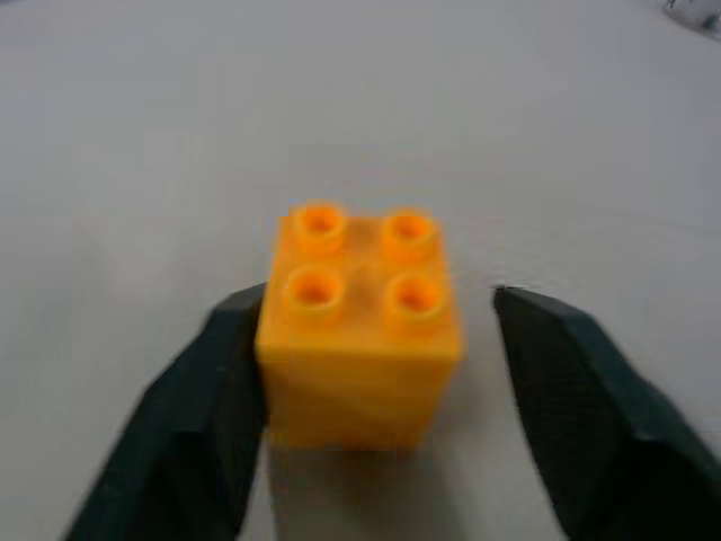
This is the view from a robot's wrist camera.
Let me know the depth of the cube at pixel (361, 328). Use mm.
It's about 72 mm away.

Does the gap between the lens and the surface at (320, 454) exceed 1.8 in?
Yep.

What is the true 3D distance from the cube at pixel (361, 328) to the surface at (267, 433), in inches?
My estimate is 1.3 in.

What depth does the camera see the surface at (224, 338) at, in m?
0.071 m.

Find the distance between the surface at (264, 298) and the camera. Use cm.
8.5 cm.

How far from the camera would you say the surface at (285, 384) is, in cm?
Close to 7.7 cm.

